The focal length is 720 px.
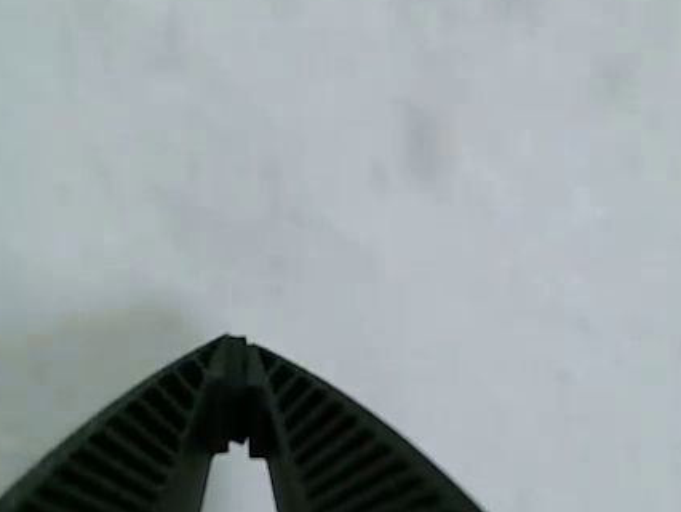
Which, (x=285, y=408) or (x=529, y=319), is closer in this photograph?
(x=285, y=408)

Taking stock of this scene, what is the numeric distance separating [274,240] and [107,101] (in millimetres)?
45

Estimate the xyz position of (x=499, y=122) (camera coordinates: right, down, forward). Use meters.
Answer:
(0.032, -0.027, 0.152)

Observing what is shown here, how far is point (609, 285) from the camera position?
148mm

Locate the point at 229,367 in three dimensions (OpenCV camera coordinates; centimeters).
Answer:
(-1.8, 1.8, 11.8)

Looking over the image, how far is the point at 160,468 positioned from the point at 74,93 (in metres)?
0.085

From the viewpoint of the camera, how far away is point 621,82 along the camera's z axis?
155 mm

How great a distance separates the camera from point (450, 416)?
14.2 centimetres

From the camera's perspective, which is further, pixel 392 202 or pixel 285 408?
pixel 392 202

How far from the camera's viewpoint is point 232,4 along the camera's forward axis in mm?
151

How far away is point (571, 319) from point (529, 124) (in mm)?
40

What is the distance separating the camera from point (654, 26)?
0.516ft

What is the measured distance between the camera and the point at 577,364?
0.476 ft

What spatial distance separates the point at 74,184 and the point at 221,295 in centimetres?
3.7

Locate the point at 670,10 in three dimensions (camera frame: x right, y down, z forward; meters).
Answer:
(0.069, -0.052, 0.158)

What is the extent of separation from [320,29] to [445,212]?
0.046 m

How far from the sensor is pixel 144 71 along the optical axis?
147 mm

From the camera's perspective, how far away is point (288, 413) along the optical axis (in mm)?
105

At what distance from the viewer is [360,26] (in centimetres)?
15.2

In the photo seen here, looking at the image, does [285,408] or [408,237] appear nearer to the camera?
[285,408]

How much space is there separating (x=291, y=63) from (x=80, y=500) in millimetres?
97
